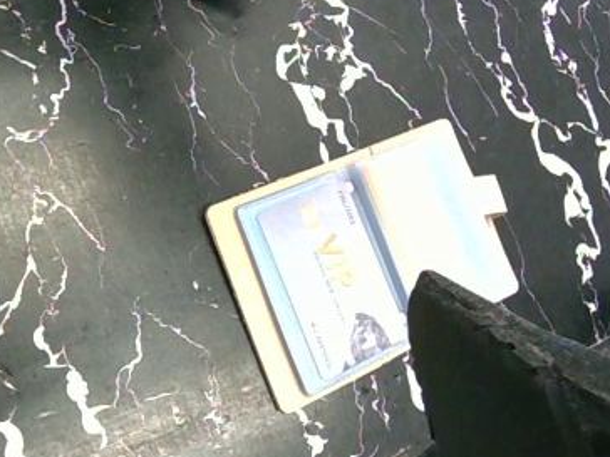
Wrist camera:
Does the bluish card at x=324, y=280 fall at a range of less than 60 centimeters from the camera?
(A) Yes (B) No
A
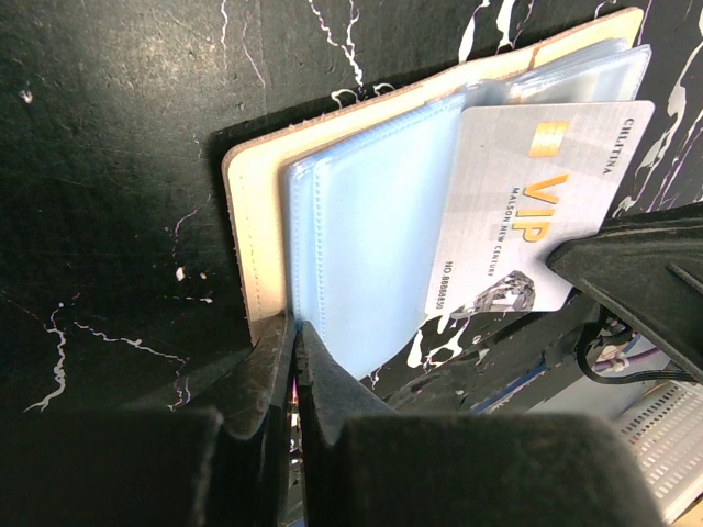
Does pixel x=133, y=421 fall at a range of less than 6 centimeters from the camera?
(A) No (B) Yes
B
